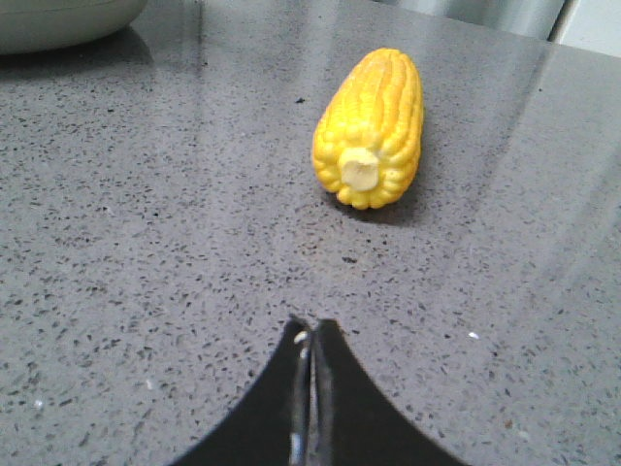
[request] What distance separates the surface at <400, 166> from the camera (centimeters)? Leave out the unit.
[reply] 21.5
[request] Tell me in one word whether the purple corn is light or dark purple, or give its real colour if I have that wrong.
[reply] Yellow
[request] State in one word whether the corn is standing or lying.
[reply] Lying
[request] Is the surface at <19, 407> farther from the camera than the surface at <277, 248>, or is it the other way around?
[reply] surface at <277, 248>
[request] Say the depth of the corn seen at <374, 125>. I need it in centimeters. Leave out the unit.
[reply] 21.0
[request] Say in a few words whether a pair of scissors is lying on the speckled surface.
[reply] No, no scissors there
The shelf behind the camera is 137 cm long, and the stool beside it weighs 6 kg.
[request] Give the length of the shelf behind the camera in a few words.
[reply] 137 cm
